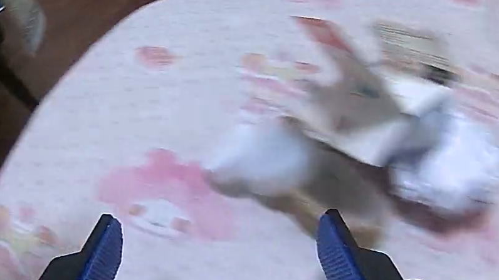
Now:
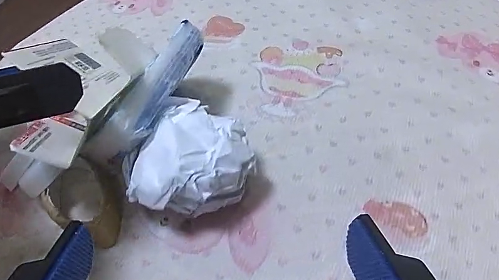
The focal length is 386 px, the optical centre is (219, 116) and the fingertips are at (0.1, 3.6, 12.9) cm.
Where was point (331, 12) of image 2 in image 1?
[489, 43]
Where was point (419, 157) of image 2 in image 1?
out of view
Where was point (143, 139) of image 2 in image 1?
[436, 141]
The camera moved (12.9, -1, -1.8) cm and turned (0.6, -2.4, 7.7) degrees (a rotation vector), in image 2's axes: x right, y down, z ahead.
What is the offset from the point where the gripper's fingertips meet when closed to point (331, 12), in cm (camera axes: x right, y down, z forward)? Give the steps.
Match in image 1: (489, 43)
Lens distortion: too large to triangulate
Depth by eye ≈ 24.3 cm
Right of the camera ≈ 7.5 cm
Down from the camera ≈ -7.0 cm
Offset = (right, down, depth) − fingertips = (7.5, -7.0, 24.3) − (0.1, 3.6, 12.9) = (7.4, -10.6, 11.4) cm
Would closing now pinch that exact spot? no
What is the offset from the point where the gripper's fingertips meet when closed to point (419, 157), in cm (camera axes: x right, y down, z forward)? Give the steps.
Match in image 1: out of view, so can't triangulate
Depth by eye ≈ 16.2 cm
Right of the camera ≈ 9.4 cm
Down from the camera ≈ 1.9 cm
Offset = (right, down, depth) − fingertips = (9.4, 1.9, 16.2) − (0.1, 3.6, 12.9) = (9.3, -1.7, 3.3) cm
Would closing now pinch that exact spot? no
